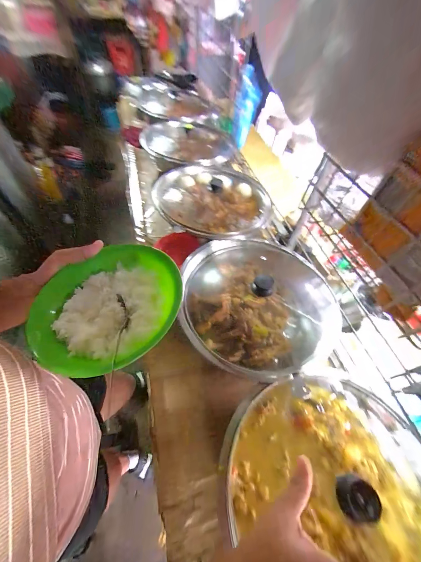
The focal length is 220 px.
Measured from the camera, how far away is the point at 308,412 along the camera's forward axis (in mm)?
378

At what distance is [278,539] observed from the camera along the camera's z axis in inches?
7.86

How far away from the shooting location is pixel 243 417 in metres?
0.344

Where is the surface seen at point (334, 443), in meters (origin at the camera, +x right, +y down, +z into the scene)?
(0.195, 0.257, 0.352)

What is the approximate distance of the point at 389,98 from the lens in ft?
0.953

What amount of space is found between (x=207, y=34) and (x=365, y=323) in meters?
1.622

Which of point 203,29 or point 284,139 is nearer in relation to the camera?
point 203,29

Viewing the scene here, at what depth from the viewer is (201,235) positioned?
539 mm

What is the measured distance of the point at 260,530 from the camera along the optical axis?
0.211 metres

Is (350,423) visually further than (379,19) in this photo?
Yes

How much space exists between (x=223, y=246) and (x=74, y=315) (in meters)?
0.357

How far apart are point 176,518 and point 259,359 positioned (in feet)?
0.910

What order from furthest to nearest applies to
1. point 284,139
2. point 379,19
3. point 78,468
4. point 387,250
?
point 284,139 → point 78,468 → point 379,19 → point 387,250

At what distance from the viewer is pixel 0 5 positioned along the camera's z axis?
145.2 centimetres

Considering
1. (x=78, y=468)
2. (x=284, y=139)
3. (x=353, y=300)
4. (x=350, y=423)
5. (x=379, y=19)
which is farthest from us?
(x=284, y=139)

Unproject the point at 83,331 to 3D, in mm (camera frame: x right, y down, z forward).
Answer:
(-147, 57, 257)

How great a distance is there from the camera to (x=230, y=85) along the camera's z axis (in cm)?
81.3

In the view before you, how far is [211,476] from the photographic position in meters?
0.375

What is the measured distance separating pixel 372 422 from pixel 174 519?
36.7 centimetres

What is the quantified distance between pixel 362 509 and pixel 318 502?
73 mm

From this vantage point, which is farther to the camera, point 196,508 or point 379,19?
point 196,508

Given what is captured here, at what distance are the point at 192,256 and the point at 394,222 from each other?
373 millimetres

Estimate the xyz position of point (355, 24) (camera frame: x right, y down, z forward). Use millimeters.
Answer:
(131, -232, 201)
